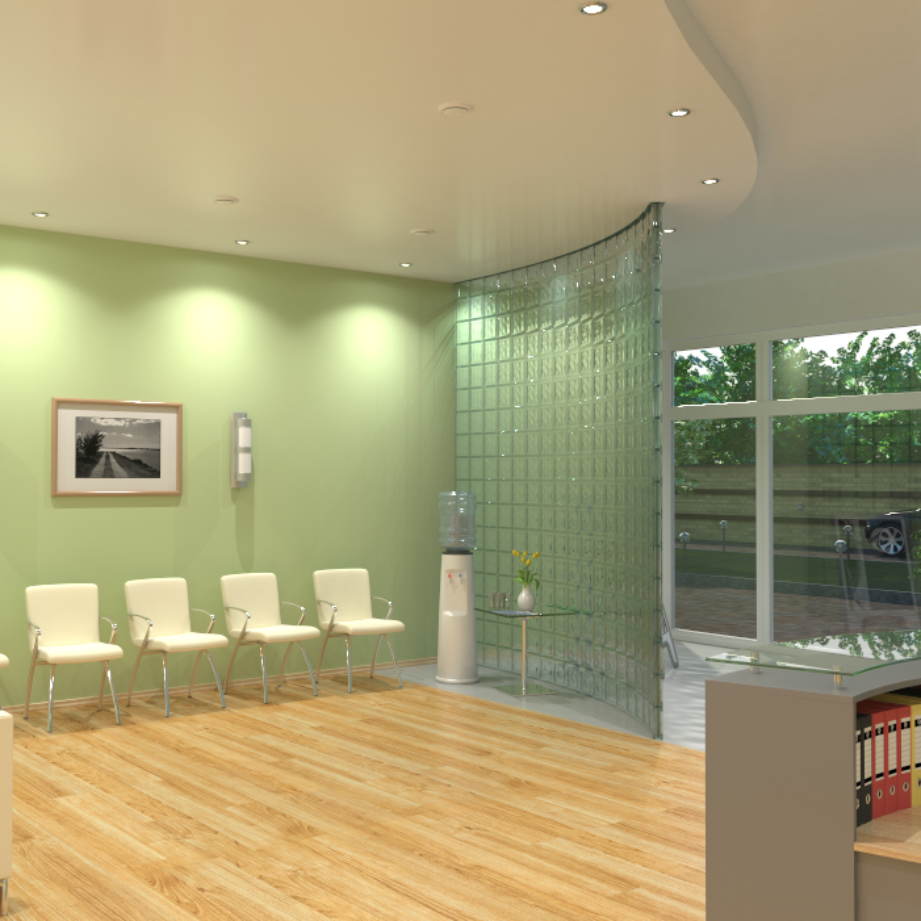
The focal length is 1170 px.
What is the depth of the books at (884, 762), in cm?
333.5
